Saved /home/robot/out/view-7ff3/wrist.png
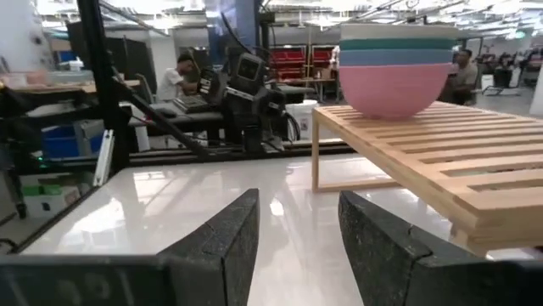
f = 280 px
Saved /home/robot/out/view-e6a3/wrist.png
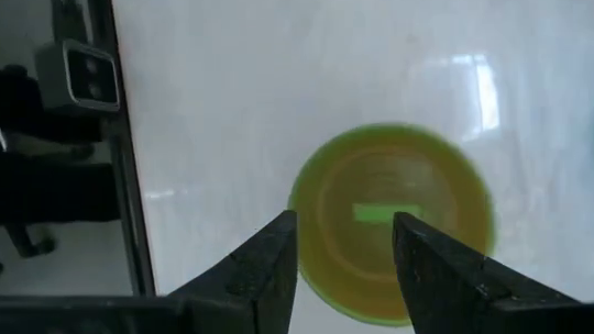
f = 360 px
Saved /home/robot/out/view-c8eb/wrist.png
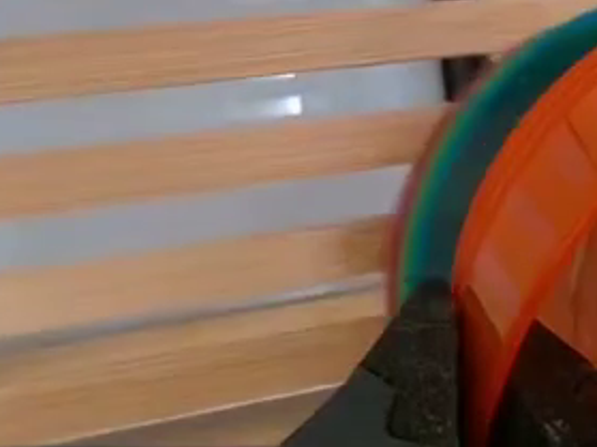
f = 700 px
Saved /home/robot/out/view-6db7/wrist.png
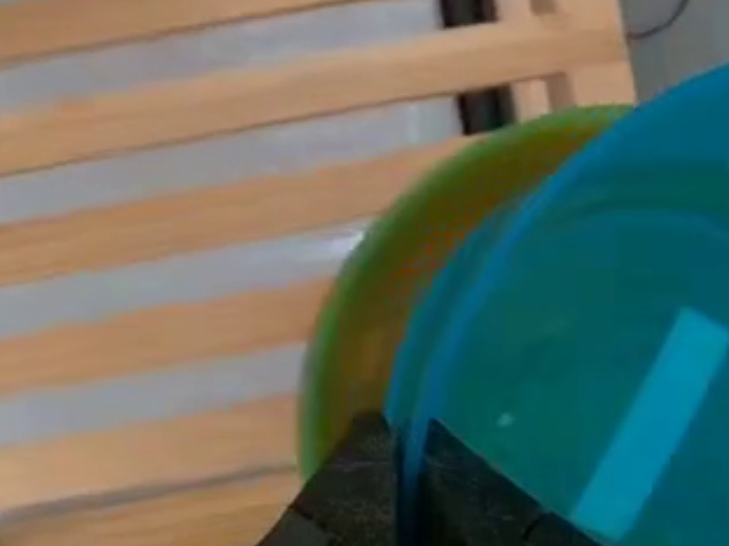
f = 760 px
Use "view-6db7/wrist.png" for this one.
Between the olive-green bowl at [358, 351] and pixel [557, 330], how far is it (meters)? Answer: 0.04
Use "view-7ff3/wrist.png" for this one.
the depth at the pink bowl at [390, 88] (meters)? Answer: 0.35
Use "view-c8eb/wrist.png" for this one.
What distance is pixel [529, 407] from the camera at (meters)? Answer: 0.06
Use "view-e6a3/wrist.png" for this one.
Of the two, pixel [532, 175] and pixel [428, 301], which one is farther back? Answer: pixel [532, 175]
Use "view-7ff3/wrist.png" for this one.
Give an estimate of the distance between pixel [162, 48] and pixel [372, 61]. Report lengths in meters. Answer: 4.42
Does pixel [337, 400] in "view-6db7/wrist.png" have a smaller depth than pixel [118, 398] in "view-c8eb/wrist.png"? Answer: Yes.
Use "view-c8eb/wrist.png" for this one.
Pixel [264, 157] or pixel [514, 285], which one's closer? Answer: pixel [514, 285]
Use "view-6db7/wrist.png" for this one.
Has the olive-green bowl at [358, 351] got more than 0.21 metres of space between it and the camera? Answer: No.
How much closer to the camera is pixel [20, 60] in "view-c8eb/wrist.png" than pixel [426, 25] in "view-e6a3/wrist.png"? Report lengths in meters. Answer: 0.08
